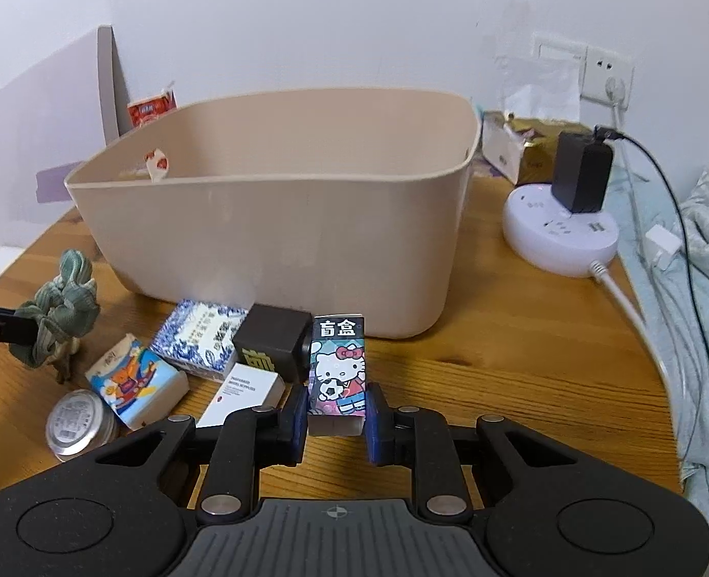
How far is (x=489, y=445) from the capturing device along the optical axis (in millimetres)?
79

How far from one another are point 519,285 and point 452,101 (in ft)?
0.524

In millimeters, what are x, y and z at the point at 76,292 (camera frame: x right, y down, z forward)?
(-185, 1, 207)

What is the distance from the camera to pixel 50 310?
203 mm

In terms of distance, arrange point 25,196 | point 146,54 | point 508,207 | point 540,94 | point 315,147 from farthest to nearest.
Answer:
1. point 25,196
2. point 146,54
3. point 540,94
4. point 315,147
5. point 508,207

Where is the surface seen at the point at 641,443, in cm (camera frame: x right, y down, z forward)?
(17.4, 8.9, 16.7)

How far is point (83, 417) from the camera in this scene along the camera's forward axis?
0.180 metres

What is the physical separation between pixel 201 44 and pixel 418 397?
0.685 m

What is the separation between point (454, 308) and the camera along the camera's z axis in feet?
0.859

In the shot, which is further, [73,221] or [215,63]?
[215,63]

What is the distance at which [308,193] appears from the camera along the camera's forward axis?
0.544 feet

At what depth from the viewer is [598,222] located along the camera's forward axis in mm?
286

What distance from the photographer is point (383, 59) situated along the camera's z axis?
522 mm

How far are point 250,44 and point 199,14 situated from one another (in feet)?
0.410

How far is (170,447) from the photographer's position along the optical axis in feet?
0.234

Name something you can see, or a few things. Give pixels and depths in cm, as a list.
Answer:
- dark cube box (273, 347): 20.5 cm
- white carton (248, 393): 19.9 cm
- blue-and-white patterned box (204, 337): 22.4 cm
- white power hub (562, 232): 27.6 cm
- cartoon tissue pack (138, 388): 19.5 cm
- round metal tin (79, 424): 17.6 cm

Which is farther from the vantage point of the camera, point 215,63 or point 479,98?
point 215,63

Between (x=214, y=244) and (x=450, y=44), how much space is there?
494mm
